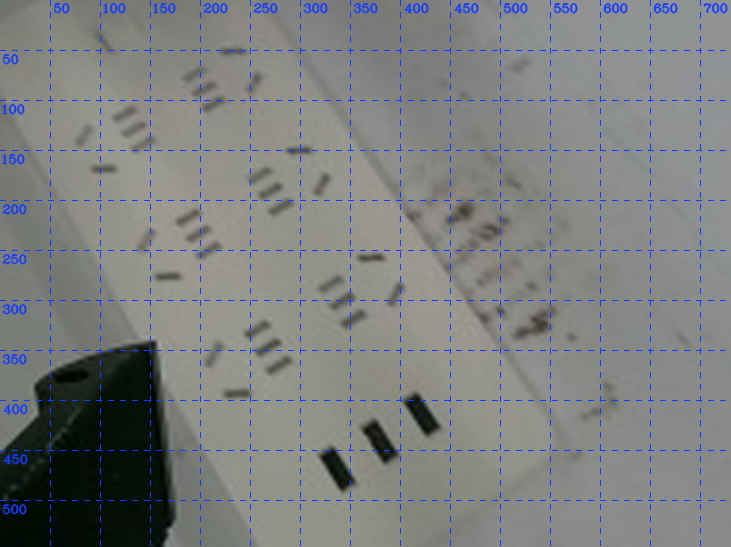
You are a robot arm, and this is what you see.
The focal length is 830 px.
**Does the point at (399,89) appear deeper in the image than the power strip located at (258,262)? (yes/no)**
yes

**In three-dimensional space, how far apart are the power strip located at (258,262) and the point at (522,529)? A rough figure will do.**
I'd say 11 centimetres.

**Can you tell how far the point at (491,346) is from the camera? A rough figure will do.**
Its depth is about 24 centimetres.

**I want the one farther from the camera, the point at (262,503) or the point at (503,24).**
The point at (503,24) is further.

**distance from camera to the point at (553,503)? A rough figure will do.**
Around 25 centimetres.

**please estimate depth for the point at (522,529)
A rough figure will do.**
The point at (522,529) sits about 24 centimetres away.

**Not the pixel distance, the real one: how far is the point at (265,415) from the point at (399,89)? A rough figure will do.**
It's about 13 centimetres.

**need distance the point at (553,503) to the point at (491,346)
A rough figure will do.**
Somewhere around 5 centimetres.

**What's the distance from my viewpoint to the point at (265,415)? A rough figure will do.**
I'd estimate 23 centimetres.

